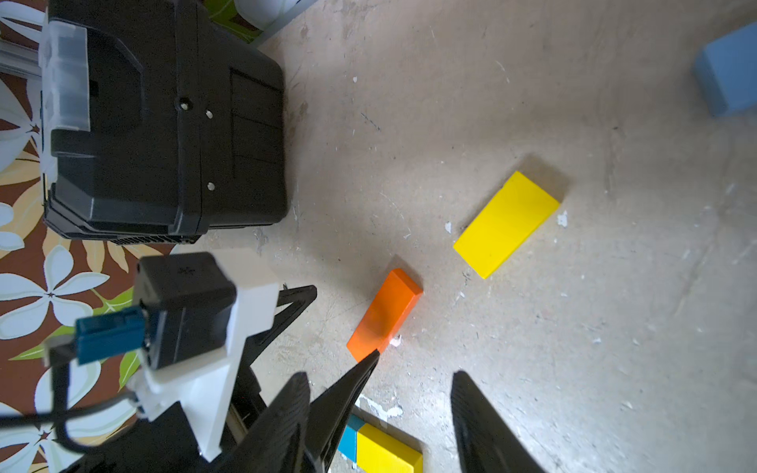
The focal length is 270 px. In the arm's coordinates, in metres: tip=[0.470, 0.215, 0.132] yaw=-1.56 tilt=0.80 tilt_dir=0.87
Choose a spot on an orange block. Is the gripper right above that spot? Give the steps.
Orange block: pixel (398, 296)
Where the gripper would land: (481, 316)
Gap right in the image: about -0.061 m
Gap up in the image: about 0.008 m
Image right, in the arm's axes = (cos(yaw), sin(yaw)) = (cos(-1.56), sin(-1.56)) = (0.011, -1.000)
Image up, in the arm's axes = (-sin(yaw), cos(yaw)) = (1.000, 0.011)
Move = gap right * image right + gap up * image up = -0.061 * (0.011, -1.000) + 0.008 * (1.000, 0.011) = (0.007, 0.061) m
Goal = tip + move = (0.470, 0.215) + (0.007, 0.061) = (0.477, 0.276) m
Length of the move = sqrt(0.007^2 + 0.061^2) = 0.061 m
Lined up (within 0.02 m)? 0.061 >= 0.02, so no
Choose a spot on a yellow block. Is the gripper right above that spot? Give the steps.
Yellow block: pixel (521, 205)
Where the gripper would land: (481, 316)
Gap right in the image: about 0.029 m
Gap up in the image: about 0.070 m
Image right, in the arm's axes = (cos(yaw), sin(yaw)) = (cos(-1.56), sin(-1.56)) = (0.011, -1.000)
Image up, in the arm's axes = (-sin(yaw), cos(yaw)) = (1.000, 0.011)
Move = gap right * image right + gap up * image up = 0.029 * (0.011, -1.000) + 0.070 * (1.000, 0.011) = (0.070, -0.028) m
Goal = tip + move = (0.470, 0.215) + (0.070, -0.028) = (0.540, 0.187) m
Length of the move = sqrt(0.070^2 + (-0.028)^2) = 0.075 m
Lined up (within 0.02 m)? 0.075 >= 0.02, so no
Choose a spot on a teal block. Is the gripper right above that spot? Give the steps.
Teal block: pixel (348, 449)
Where the gripper would land: (481, 316)
Gap right in the image: about -0.118 m
Gap up in the image: about -0.134 m
Image right, in the arm's axes = (cos(yaw), sin(yaw)) = (cos(-1.56), sin(-1.56)) = (0.011, -1.000)
Image up, in the arm's axes = (-sin(yaw), cos(yaw)) = (1.000, 0.011)
Move = gap right * image right + gap up * image up = -0.118 * (0.011, -1.000) + (-0.134) * (1.000, 0.011) = (-0.135, 0.117) m
Goal = tip + move = (0.470, 0.215) + (-0.135, 0.117) = (0.335, 0.332) m
Length of the move = sqrt((-0.135)^2 + 0.117^2) = 0.179 m
Lined up (within 0.02 m)? 0.179 >= 0.02, so no
